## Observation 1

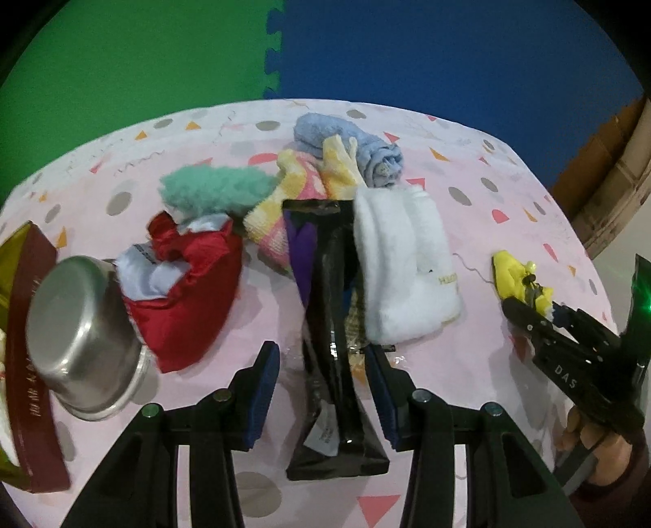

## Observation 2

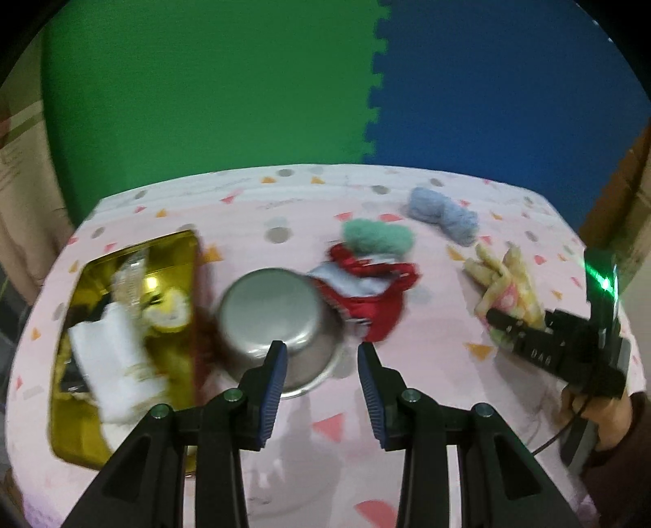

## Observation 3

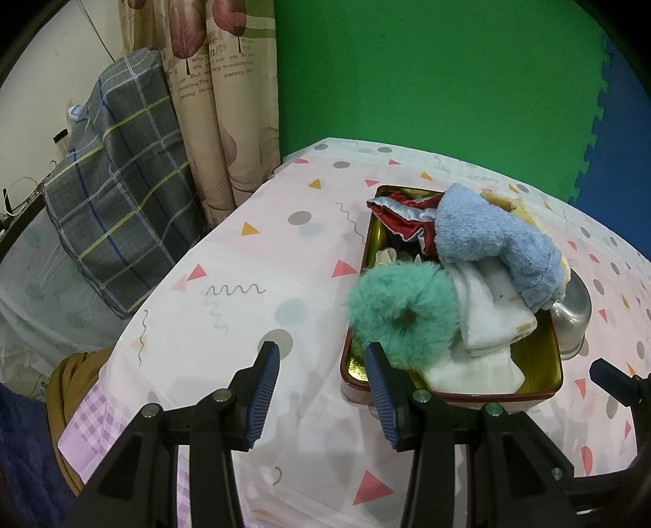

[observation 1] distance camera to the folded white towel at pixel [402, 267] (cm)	11.0
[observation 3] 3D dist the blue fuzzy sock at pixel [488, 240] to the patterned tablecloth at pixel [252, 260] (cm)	23.8
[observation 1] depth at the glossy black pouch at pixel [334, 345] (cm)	10.3
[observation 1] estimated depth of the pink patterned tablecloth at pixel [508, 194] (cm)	28.4
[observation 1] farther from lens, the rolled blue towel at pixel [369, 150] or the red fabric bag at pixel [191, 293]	rolled blue towel
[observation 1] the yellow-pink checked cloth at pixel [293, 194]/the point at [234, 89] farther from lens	point at [234, 89]
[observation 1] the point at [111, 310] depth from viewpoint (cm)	10.7
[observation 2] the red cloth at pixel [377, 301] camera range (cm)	19.9
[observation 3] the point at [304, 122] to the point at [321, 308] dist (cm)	54.4
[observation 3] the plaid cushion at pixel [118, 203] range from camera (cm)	42.5
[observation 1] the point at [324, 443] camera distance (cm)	8.9
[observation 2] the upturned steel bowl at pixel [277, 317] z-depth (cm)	18.7
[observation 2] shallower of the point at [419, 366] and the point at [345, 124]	point at [419, 366]
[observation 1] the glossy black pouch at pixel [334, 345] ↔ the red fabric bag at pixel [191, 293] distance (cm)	7.1
